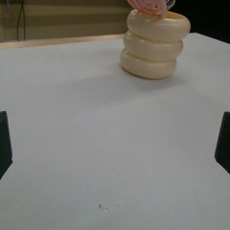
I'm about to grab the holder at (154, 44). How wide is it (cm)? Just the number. 9.9
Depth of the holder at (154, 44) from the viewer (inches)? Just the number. 12.9
